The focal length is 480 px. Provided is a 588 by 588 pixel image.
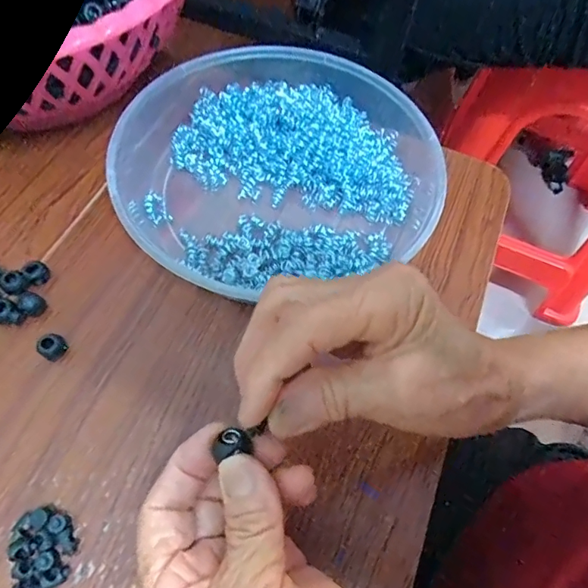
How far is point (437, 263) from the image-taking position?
34.1 centimetres

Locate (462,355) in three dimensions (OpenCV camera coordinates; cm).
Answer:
(6.4, 2.4, 18.2)

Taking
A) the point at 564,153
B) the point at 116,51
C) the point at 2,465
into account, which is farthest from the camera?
the point at 564,153

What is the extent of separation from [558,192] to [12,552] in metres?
1.26

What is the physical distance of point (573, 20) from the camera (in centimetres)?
54.8

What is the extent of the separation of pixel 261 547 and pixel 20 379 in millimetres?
200

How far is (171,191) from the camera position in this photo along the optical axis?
362mm

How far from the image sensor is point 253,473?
0.19 m

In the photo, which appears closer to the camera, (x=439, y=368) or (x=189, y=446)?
(x=439, y=368)

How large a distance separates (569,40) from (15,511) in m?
0.72

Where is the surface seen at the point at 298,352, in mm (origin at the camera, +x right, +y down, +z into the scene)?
(2, 22, 175)

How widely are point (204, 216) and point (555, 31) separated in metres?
0.52

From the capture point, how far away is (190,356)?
29.7 cm

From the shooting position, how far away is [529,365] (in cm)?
20.4

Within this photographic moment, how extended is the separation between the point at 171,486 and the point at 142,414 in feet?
0.32

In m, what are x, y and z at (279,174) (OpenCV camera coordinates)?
(-0.011, -0.090, 0.361)

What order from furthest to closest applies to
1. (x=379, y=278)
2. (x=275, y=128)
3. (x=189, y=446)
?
(x=275, y=128)
(x=189, y=446)
(x=379, y=278)

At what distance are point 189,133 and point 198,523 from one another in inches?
11.38

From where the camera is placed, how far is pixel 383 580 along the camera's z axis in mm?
248

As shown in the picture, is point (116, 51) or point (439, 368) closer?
point (439, 368)

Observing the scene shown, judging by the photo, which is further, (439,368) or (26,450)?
(26,450)

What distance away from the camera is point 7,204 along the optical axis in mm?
363

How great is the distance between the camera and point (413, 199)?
356mm
